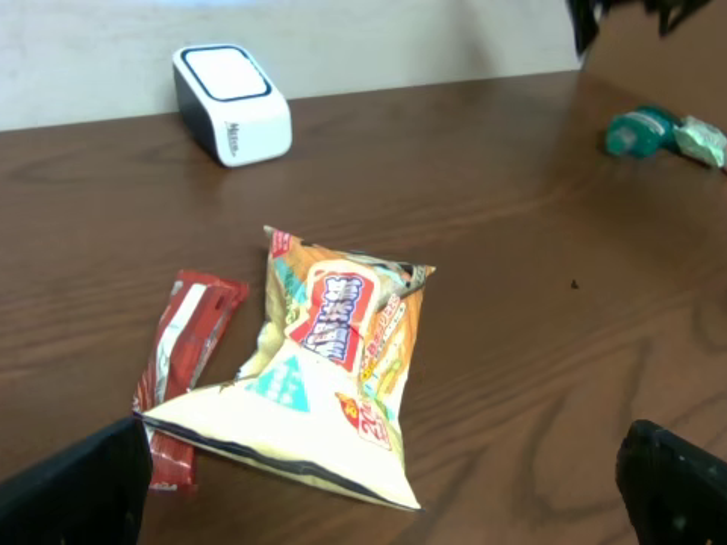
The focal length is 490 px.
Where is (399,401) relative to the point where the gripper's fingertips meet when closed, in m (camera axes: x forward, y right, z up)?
(0.219, 0.020, -0.049)

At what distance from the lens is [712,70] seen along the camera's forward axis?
2.632 ft

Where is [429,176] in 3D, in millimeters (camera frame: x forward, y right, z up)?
(564, 76, 111)

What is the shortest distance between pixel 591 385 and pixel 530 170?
0.337 meters

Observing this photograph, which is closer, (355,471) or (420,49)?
(355,471)

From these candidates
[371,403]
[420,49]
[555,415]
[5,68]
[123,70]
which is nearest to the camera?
[371,403]

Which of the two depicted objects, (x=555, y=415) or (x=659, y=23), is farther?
(x=659, y=23)

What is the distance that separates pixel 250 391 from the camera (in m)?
0.235

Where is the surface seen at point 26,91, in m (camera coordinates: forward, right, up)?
(0.515, -0.348, 0.187)

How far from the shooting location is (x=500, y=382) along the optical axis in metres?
0.343

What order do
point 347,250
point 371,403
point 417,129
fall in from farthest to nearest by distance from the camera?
point 417,129, point 347,250, point 371,403

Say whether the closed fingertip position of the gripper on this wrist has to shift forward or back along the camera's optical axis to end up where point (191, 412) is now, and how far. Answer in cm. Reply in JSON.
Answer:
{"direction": "forward", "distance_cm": 13.1}

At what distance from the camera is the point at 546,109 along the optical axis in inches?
31.24

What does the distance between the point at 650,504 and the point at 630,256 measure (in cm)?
46.7

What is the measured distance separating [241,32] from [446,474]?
21.57 inches

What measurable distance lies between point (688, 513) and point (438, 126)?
65.3 cm

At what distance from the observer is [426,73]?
77.9 centimetres

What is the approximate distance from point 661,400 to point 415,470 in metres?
0.197

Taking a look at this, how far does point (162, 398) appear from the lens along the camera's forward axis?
0.963 feet

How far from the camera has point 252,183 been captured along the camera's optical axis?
19.72 inches

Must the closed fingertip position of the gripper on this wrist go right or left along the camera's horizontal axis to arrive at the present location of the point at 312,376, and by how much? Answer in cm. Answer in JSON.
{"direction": "left", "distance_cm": 2.8}

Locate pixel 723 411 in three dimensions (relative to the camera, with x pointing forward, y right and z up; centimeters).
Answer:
(34.7, 26.3, -10.1)

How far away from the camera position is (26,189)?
0.448m

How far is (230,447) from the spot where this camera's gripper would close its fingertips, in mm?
149

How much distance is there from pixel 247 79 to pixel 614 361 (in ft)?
1.451

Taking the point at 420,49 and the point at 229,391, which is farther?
the point at 420,49

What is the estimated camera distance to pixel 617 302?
42.9cm
